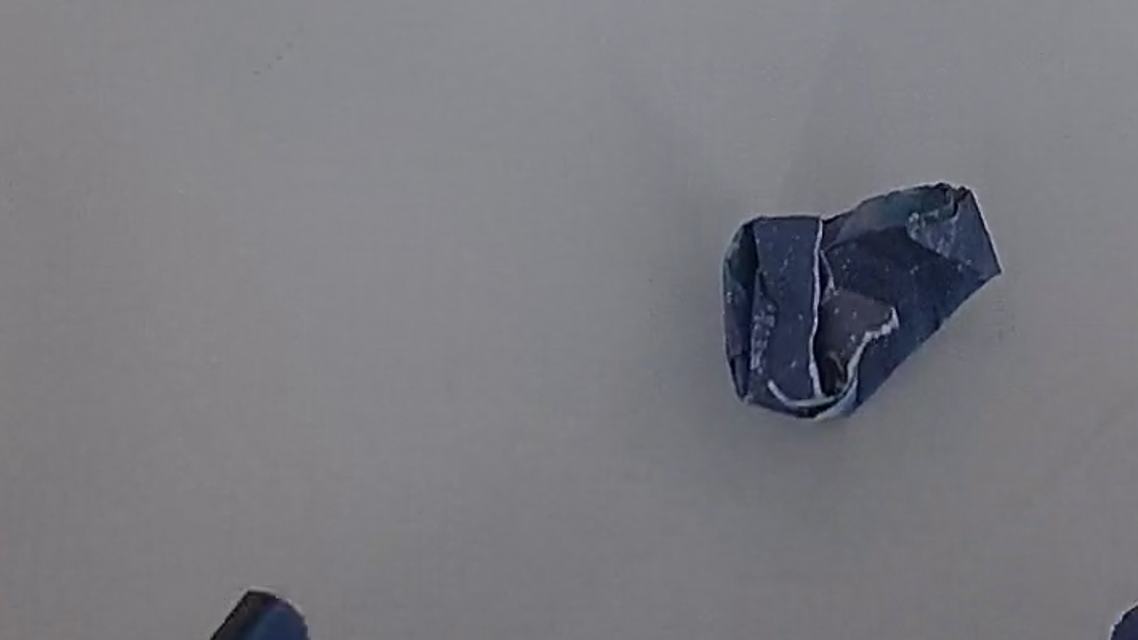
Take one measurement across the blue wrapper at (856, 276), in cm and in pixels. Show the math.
Actual size ≈ 3.3 cm
Edge pixels: (844, 214), (878, 387)
Size in pixels = sqrt((878 - 844)^2 + (387 - 214)^2) = 176 px
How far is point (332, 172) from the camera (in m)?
0.191
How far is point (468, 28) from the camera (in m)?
0.208
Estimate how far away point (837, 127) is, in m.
0.210
